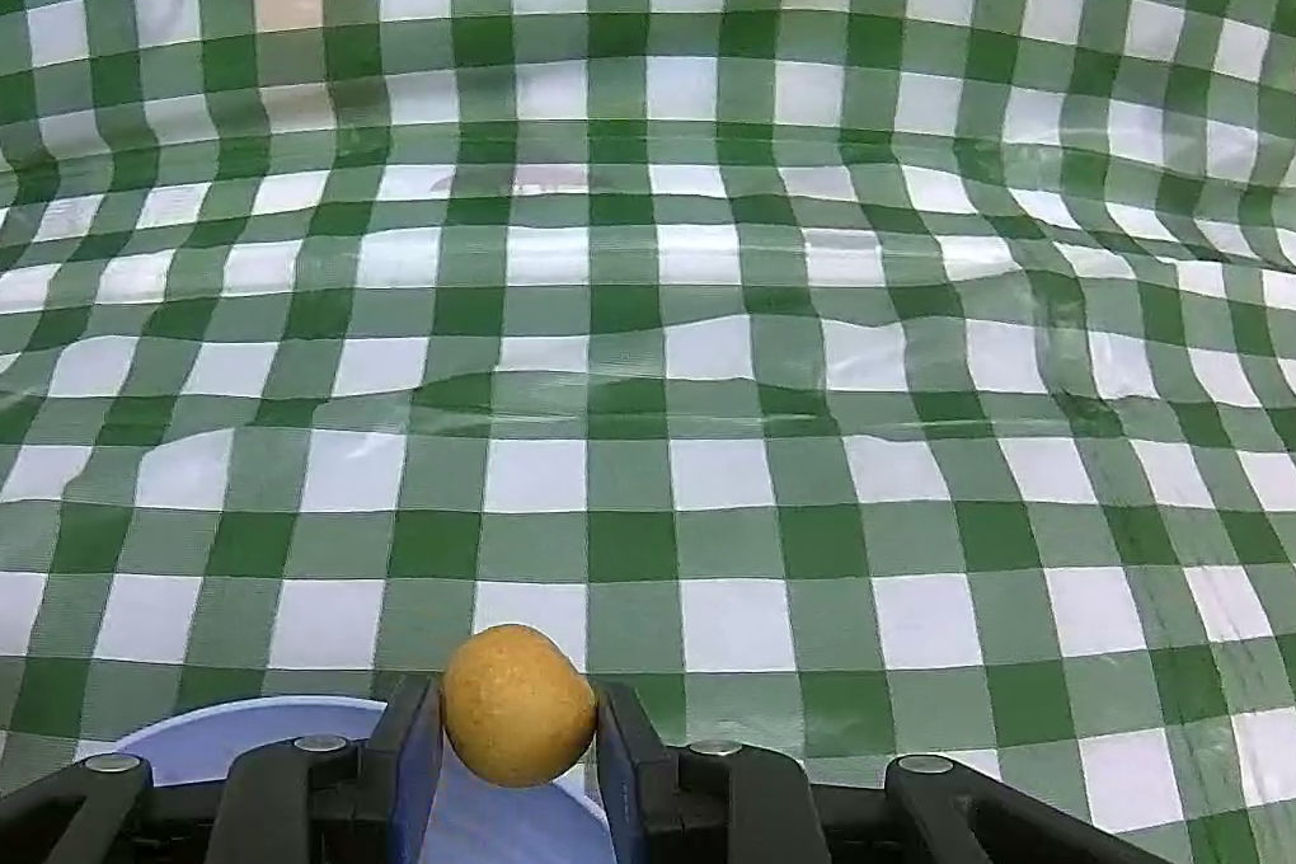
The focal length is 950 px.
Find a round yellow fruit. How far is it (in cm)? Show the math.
Position in the image: (520, 704)
Opposite edges: (461, 644), (566, 771)
Apparent size = √((566 − 461)² + (771 − 644)²) = 165 px
Physical size ≈ 2.3 cm
Depth = focal length × physical size ÷ apparent size = 950 × 2.3 ÷ 165 = 13.2 cm
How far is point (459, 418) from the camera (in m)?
0.319
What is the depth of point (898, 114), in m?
0.401
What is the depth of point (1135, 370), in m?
0.321
